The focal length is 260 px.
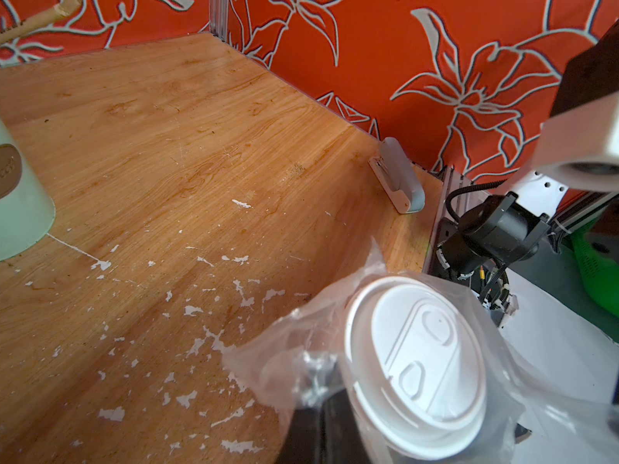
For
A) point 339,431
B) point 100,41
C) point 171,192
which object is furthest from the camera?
point 100,41

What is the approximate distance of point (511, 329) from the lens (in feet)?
1.364

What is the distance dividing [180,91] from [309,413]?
58.4cm

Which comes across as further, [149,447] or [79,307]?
[79,307]

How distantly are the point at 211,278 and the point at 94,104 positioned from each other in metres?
0.344

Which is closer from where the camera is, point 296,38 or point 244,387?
point 244,387

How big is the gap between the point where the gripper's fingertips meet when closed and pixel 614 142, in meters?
0.171

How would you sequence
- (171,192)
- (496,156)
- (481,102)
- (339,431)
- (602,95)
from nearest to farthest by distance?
(339,431), (602,95), (171,192), (481,102), (496,156)

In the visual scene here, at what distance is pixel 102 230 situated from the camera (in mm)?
316

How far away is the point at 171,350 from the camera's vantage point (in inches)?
10.57

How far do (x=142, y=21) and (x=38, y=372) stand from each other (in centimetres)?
61.6

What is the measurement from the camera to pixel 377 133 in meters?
0.712

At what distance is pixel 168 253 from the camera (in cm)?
32.2

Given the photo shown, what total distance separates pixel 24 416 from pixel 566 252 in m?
0.929

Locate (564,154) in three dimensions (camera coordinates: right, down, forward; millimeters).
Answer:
(149, -42, 143)

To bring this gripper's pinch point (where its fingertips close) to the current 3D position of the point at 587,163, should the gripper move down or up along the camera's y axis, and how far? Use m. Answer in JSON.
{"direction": "up", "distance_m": 0.084}

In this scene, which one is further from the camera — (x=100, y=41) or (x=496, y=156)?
(x=496, y=156)

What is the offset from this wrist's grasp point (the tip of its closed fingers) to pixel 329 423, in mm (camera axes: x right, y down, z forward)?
(1, -1, -27)

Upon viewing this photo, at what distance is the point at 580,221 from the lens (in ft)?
1.831

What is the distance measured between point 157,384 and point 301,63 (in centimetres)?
72.5

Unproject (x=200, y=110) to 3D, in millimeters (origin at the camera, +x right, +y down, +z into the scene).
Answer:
(-203, -215, 492)

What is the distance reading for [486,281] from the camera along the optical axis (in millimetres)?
443

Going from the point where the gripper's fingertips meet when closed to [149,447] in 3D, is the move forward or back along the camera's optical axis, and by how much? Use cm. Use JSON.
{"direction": "forward", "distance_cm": 13.0}

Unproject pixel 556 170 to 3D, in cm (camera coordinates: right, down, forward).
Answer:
(15.5, -3.6, 15.4)

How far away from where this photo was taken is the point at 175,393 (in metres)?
0.251

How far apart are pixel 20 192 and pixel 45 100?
0.238 metres

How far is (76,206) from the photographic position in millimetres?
323
